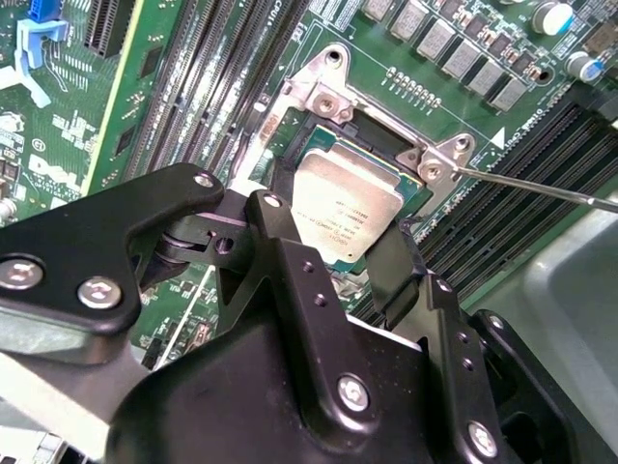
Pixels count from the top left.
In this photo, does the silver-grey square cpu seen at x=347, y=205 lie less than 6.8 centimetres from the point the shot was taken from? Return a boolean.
False

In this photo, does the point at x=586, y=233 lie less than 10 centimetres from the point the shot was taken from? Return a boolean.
False

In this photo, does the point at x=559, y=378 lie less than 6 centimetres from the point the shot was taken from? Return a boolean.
False

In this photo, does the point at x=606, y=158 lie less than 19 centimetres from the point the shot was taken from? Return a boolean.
True

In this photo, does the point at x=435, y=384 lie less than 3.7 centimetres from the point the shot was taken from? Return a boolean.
False

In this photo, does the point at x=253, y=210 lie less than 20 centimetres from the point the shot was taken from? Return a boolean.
True

